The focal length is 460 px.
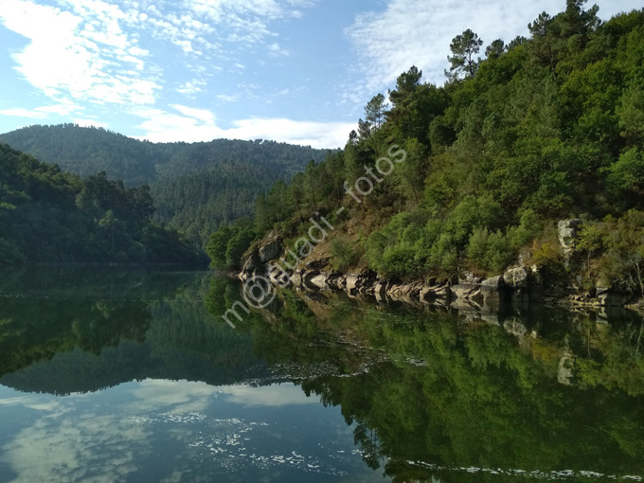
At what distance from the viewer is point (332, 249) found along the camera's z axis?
230 feet

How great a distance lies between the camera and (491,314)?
37.5 metres

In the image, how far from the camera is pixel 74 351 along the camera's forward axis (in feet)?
73.3

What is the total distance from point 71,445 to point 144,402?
3.95 m

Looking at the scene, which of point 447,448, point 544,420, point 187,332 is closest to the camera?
point 447,448

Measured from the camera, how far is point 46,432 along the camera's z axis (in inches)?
489

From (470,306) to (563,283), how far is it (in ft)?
30.0

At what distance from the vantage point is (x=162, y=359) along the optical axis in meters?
22.4

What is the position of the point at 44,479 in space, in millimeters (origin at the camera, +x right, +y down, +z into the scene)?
(-5918, 5071, 9593)

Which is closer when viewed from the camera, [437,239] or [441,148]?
[437,239]

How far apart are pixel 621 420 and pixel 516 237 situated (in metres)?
36.1

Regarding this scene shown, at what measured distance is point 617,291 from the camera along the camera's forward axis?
40.5 meters

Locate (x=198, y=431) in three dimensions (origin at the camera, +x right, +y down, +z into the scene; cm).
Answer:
(-348, 534, 1276)

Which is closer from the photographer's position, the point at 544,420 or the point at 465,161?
the point at 544,420

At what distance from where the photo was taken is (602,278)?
40.7 metres

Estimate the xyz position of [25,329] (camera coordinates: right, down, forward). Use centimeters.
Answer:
(-1821, 538, 2767)

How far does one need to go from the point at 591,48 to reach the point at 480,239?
129ft

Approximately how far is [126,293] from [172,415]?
47.0 m

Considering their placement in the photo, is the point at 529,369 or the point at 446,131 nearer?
the point at 529,369

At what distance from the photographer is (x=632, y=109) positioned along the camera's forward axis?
164ft

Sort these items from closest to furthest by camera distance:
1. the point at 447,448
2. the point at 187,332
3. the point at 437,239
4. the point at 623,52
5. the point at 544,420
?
the point at 447,448
the point at 544,420
the point at 187,332
the point at 437,239
the point at 623,52

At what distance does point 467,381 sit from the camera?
1744 cm

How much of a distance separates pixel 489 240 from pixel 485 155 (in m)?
14.7
